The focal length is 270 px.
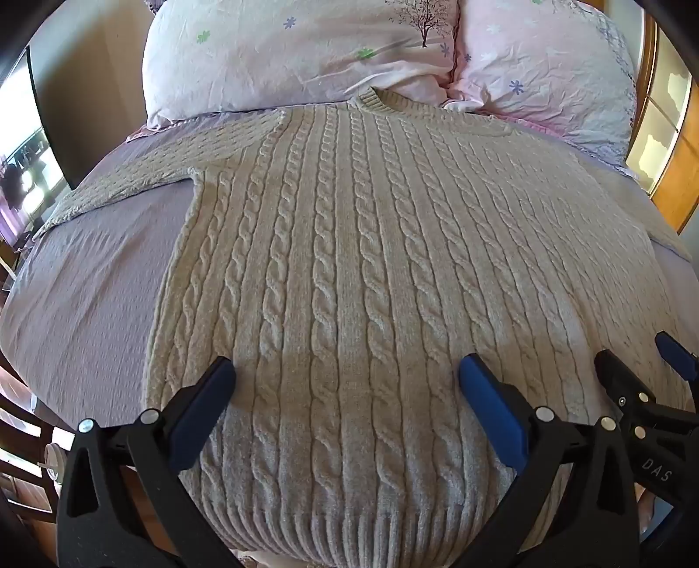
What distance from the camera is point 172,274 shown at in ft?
0.428

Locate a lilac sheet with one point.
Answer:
(88, 284)

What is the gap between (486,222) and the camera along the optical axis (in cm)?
15.9

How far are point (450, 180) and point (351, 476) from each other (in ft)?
0.663

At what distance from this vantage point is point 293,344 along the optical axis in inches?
4.39

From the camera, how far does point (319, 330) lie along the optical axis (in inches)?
4.54

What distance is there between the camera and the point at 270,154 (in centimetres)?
21.1

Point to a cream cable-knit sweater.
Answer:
[350, 245]

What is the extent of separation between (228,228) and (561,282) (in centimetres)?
21.3

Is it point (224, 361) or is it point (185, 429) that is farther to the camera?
point (224, 361)

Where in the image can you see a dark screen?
(48,131)

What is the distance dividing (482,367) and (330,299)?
74 mm

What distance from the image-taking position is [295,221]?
0.515ft

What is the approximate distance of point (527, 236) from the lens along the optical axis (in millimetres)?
153

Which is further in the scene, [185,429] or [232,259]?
[232,259]

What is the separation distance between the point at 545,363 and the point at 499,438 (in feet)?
0.210

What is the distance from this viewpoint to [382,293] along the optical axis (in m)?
0.126

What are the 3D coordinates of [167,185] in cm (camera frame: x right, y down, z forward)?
(-17.7, -9.8, 20.7)

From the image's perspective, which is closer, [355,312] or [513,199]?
[355,312]

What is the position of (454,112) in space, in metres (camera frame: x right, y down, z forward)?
(0.151, -0.244, 0.300)
